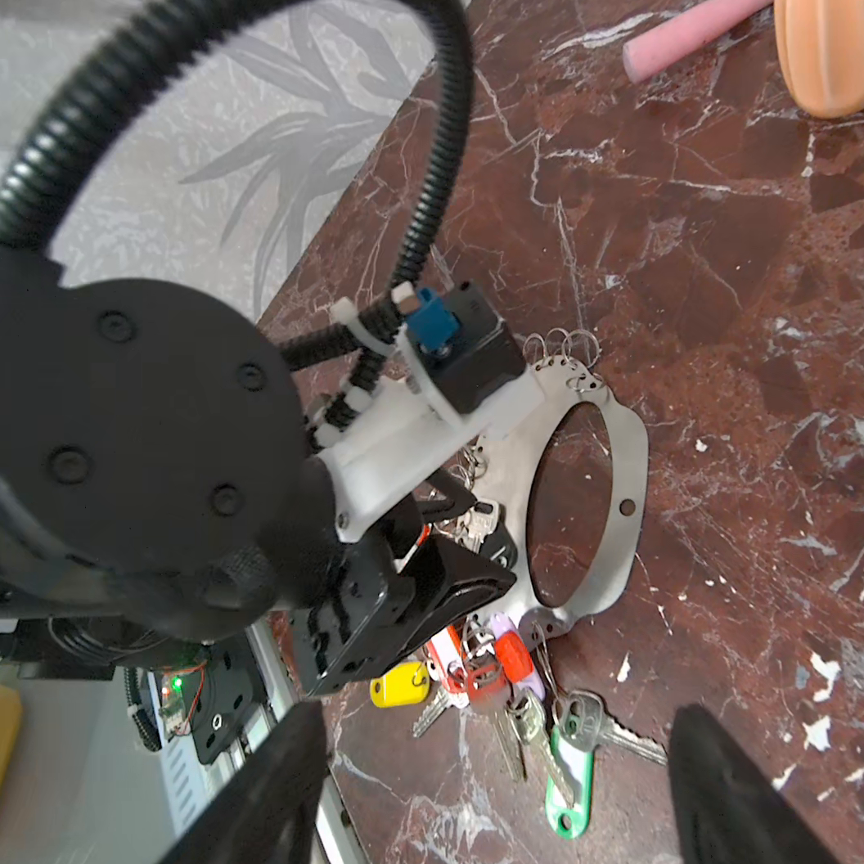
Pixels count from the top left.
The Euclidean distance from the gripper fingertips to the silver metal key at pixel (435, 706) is 260mm.
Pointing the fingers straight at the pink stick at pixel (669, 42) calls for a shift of 127mm to the right and 129mm up.
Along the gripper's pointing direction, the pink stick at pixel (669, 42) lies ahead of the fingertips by 375mm.
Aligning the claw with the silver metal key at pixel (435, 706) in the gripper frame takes 29mm to the left and 205mm down.
